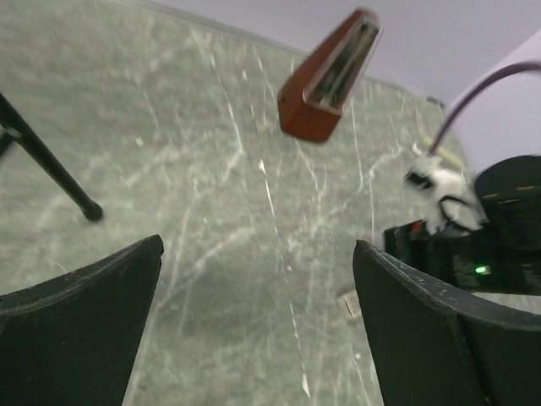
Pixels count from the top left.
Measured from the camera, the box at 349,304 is 46 cm away.
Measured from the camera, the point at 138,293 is 12 cm away.
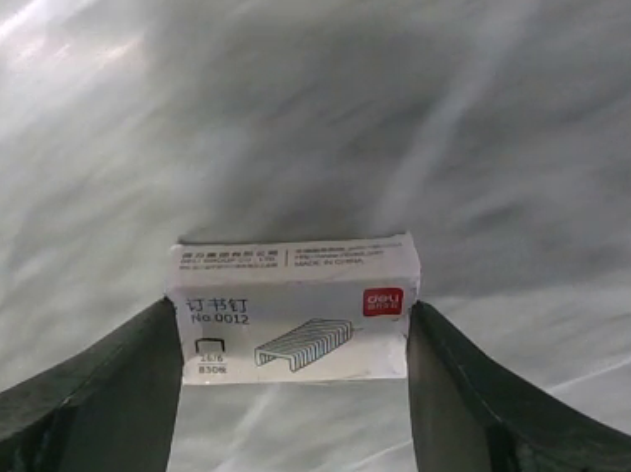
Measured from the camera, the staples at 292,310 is 14 cm away.
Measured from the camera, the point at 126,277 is 16 cm away.
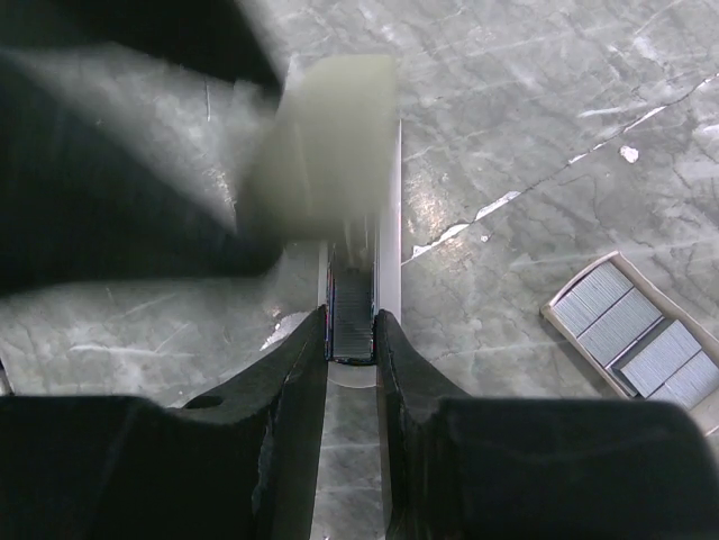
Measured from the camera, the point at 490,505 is 3 cm away.
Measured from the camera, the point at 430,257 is 16 cm away.
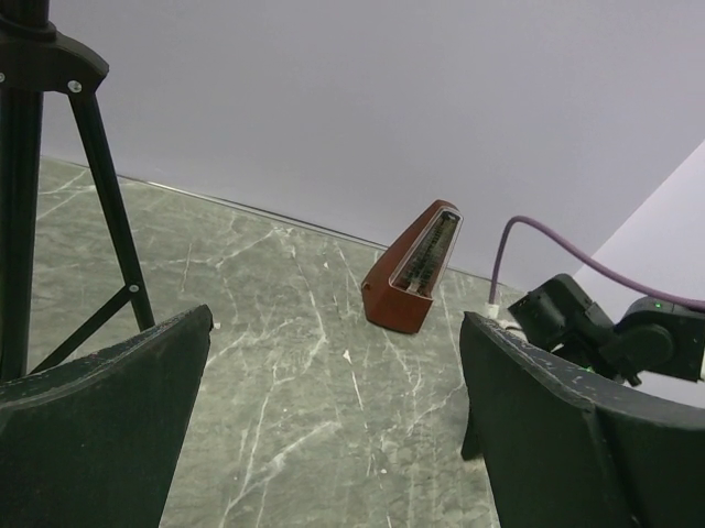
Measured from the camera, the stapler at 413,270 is 64 cm away.
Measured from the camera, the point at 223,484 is 39 cm away.
